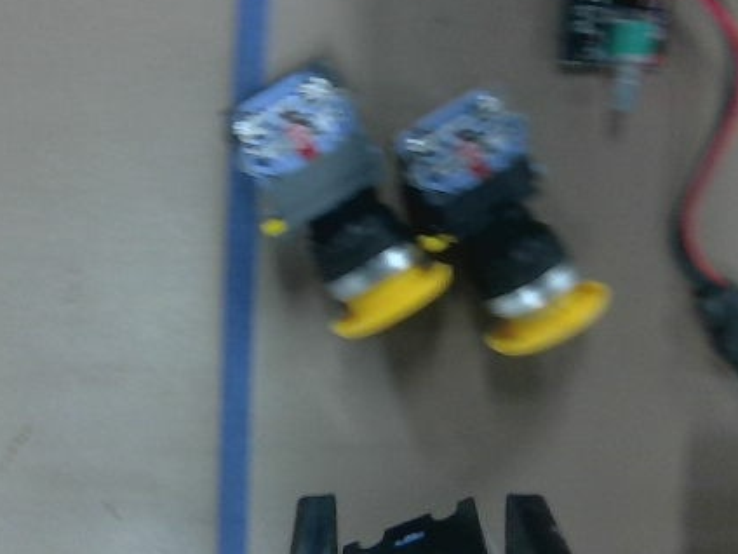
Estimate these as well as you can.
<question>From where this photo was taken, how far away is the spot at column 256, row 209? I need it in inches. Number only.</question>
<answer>10.1</answer>
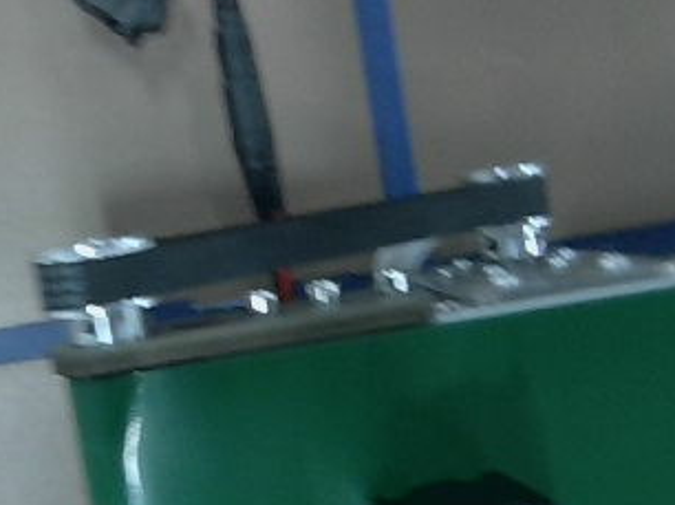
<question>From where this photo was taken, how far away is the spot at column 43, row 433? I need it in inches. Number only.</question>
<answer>10.8</answer>
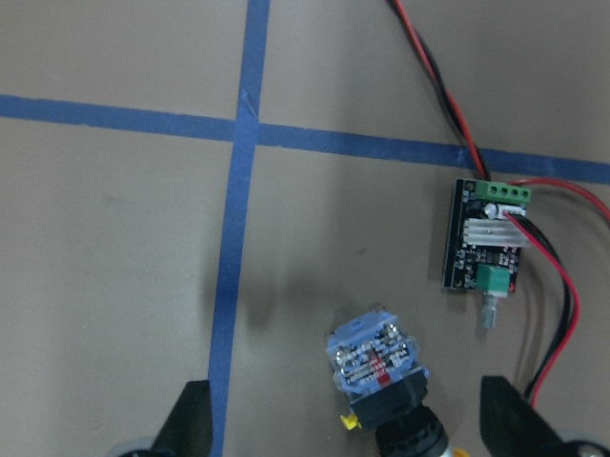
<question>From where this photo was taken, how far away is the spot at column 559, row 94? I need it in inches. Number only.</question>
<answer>8.1</answer>
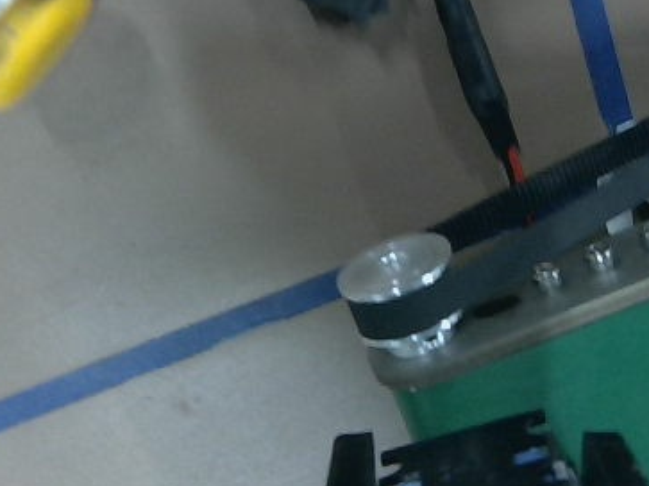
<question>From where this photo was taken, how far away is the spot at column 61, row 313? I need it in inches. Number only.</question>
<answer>10.1</answer>
